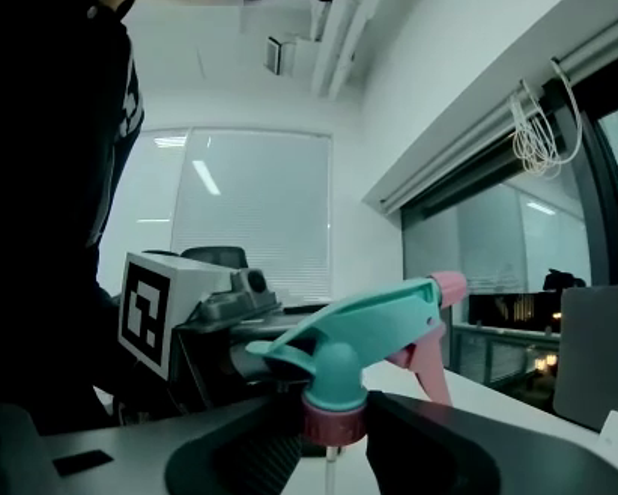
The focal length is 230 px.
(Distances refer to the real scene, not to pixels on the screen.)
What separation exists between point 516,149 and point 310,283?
1423 mm

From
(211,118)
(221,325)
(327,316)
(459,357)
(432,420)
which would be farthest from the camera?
(211,118)

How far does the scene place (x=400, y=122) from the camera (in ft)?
3.873

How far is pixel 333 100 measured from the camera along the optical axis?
1898 mm

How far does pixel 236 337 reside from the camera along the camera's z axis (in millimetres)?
116

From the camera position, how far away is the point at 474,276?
4.397 ft

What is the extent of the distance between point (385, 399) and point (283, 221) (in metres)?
1.681

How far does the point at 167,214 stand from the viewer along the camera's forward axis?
161.8cm

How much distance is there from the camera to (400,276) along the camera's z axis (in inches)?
66.32

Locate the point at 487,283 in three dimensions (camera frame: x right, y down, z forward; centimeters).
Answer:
(128.7, 22.5, 134.5)

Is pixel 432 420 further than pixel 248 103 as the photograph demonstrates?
No

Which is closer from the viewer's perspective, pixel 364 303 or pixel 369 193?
pixel 364 303

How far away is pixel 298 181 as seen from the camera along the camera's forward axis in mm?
1776

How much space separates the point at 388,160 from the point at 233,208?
112.6cm

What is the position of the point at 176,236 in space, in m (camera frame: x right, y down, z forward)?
(-0.975, -0.098, 1.605)

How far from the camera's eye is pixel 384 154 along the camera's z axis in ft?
4.531

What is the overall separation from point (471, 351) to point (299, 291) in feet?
5.166

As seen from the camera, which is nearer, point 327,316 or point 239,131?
point 327,316

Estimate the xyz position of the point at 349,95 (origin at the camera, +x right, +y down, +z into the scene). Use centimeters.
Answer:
(33.5, -139.4, 191.7)

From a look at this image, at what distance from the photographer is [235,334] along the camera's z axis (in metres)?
0.117

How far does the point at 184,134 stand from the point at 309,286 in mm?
1593

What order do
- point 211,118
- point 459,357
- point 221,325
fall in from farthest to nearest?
point 211,118 → point 459,357 → point 221,325

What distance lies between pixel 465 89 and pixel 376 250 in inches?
47.94
